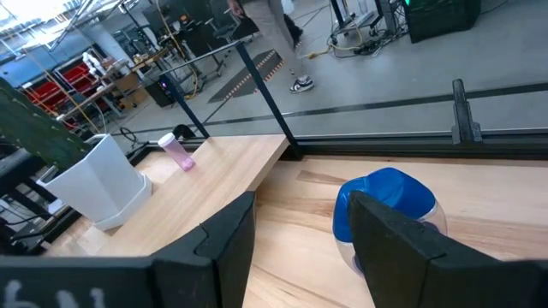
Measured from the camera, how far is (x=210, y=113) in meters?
3.477

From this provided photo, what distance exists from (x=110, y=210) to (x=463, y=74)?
1.831m

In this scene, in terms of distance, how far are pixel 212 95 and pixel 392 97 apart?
2.839 m

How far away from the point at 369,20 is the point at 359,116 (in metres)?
1.270

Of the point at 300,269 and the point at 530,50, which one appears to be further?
the point at 530,50

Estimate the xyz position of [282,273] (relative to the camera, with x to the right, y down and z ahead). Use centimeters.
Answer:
(0.5, 11.4, 27.1)

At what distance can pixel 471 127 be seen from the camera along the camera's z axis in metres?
0.259

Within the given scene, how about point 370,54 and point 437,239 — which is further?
point 370,54

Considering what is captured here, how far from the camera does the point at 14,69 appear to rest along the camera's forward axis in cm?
330.4

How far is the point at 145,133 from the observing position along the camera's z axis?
433.9 cm

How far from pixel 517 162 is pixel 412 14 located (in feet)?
6.780

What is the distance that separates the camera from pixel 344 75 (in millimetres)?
2384

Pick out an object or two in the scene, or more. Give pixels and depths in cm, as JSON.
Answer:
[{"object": "blue bottle", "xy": [404, 190], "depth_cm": 16.5}]

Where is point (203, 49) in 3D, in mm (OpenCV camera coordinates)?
(-1112, -1601, 4156)

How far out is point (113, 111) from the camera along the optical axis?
448.0 centimetres

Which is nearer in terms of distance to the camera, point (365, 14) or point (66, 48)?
point (365, 14)

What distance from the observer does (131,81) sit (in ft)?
13.829

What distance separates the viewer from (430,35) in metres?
1.957
